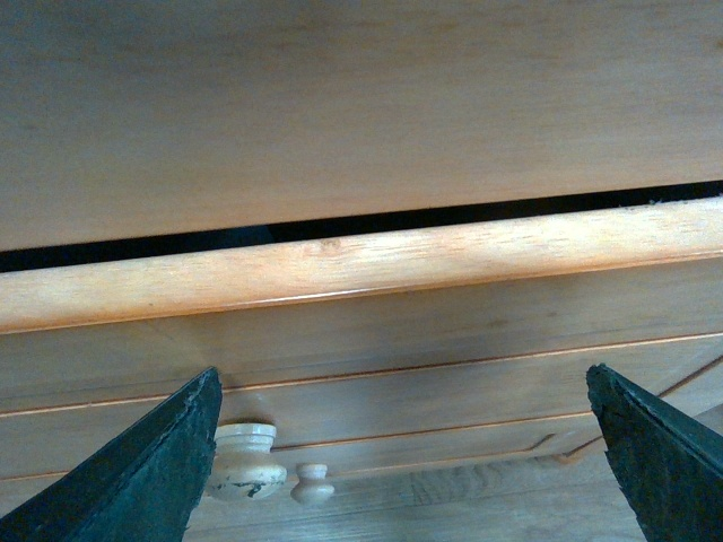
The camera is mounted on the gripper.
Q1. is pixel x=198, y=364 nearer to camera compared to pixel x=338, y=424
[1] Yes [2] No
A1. [1]

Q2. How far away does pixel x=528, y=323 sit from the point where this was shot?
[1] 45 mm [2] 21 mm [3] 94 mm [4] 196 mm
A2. [3]

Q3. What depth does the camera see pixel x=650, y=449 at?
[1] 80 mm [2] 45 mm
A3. [1]

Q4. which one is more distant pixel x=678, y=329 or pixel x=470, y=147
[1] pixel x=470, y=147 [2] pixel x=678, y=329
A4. [2]

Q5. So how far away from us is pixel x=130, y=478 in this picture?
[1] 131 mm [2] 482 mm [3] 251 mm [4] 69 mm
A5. [4]

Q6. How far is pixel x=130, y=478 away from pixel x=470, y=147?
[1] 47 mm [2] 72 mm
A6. [2]

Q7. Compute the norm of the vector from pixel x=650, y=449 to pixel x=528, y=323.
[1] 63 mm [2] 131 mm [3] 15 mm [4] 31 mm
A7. [4]

